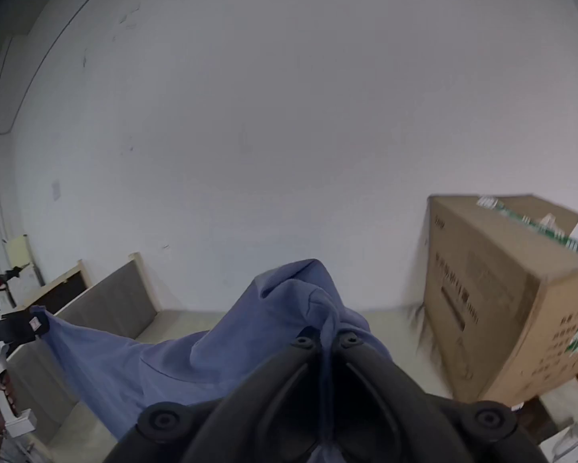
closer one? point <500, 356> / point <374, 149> point <500, 356>
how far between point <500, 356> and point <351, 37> 106.5 centimetres
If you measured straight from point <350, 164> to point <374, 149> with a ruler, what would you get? 10.5 centimetres
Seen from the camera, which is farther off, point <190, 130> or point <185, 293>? point <185, 293>
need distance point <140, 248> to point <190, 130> 74.8 centimetres
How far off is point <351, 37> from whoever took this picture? 61.3 centimetres
